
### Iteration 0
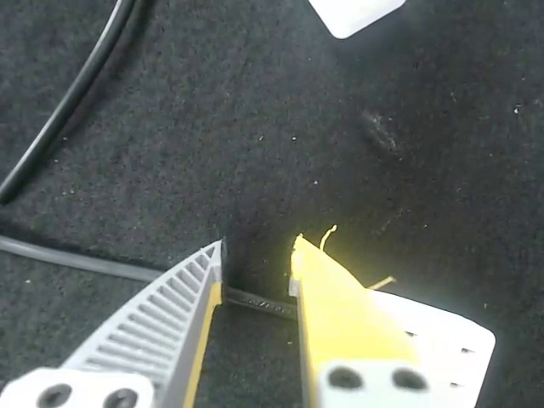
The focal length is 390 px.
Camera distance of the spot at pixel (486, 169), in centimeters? About 15 cm
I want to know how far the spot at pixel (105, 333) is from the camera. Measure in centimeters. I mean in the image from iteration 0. About 9 cm
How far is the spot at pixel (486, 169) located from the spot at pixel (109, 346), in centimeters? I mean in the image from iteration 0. About 15 cm

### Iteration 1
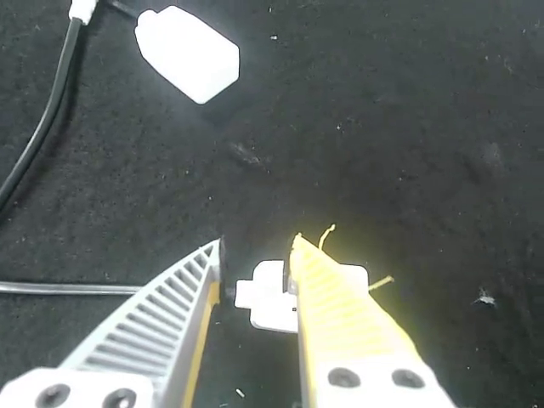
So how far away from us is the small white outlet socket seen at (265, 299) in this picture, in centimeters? About 17 cm

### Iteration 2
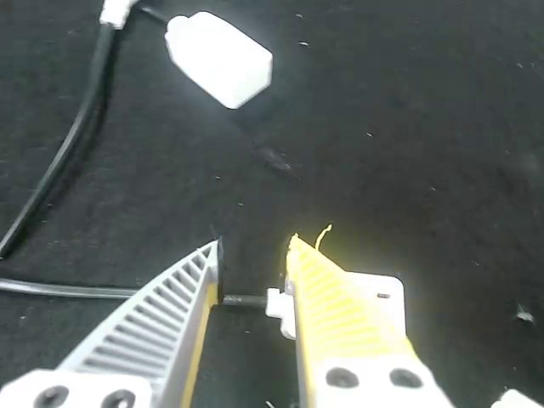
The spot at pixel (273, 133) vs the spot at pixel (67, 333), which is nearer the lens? The spot at pixel (67, 333)
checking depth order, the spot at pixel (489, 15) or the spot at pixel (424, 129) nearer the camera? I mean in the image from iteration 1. The spot at pixel (424, 129)
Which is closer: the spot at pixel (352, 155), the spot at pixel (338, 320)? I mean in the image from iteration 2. The spot at pixel (338, 320)
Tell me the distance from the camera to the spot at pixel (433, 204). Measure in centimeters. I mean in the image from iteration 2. About 21 cm
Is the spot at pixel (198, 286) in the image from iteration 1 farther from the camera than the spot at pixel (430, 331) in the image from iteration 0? No
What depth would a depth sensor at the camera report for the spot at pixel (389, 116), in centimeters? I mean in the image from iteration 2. About 23 cm
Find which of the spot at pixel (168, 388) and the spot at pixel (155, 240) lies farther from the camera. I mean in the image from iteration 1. The spot at pixel (155, 240)
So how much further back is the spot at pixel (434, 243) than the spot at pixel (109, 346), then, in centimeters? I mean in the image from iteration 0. About 7 cm
